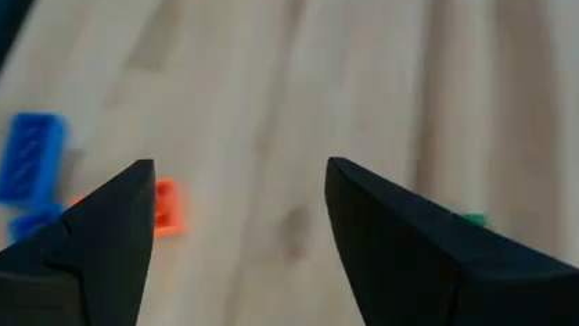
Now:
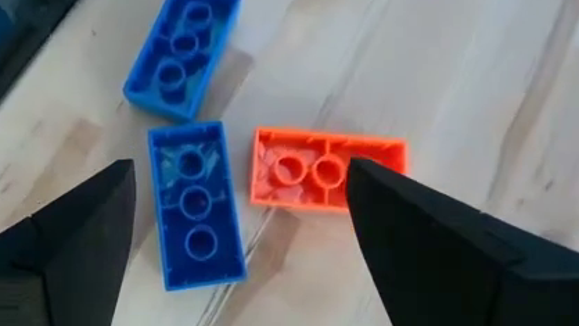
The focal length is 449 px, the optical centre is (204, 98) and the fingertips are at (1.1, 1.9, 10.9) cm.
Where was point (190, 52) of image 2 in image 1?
[30, 162]
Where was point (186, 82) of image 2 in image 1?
[30, 183]
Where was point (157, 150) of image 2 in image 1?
[20, 232]
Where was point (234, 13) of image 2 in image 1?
[52, 128]
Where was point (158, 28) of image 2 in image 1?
[10, 153]
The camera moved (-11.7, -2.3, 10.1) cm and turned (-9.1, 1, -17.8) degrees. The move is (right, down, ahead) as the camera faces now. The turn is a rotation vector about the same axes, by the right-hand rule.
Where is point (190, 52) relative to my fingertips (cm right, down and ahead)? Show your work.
Same point in image 1: (30, 162)
Lens distortion: small
With the camera's turn undone = (30, 162) rotated by (9.1, -1, 17.8) degrees = (21, 34)
Shift in x = 21 - 190 = -169 px
Pixels from centre = 21 - 204 = -183 px
Depth = (focal length * move right - pixels from centre * move ahead) / shift = (449 * (-11.7) - (-183) * 10.1) / (-169) = (-5253.3 - (-1848.3)) / (-169) = -3405 / (-169) = 20.1 cm
Right of the camera = (x - centre x) * depth / focal length = (190 - 204) * 20.1 / 449 = -0.6 cm
Down from the camera = (y - centre y) * depth / focal length = (52 - 98) * 20.1 / 449 = -2.1 cm
From the fingertips = (right, down, depth) - fingertips = (-0.6, -2.1, 20.1) - (1.1, 1.9, 10.9) = (-1.7, -4.0, 9.2) cm
Is that point where the fingertips would close? no
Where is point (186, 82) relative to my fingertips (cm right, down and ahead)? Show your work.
Same point in image 1: (30, 183)
Lens distortion: small
With the camera's turn undone = (30, 183) rotated by (9.1, -1, 17.8) degrees = (16, 54)
Shift in x = 16 - 186 = -170 px
Pixels from centre = 16 - 204 = -188 px
Depth = (focal length * move right - pixels from centre * move ahead) / shift = (449 * (-11.7) - (-188) * 10.1) / (-170) = (-5253.3 - (-1898.8)) / (-170) = -3354.5 / (-170) = 19.7 cm
Right of the camera = (x - centre x) * depth / focal length = (186 - 204) * 19.7 / 449 = -0.8 cm
Down from the camera = (y - centre y) * depth / focal length = (82 - 98) * 19.7 / 449 = -0.7 cm
From the fingertips = (right, down, depth) - fingertips = (-0.8, -0.7, 19.7) - (1.1, 1.9, 10.9) = (-1.9, -2.6, 8.8) cm
Is that point where the fingertips would close? no
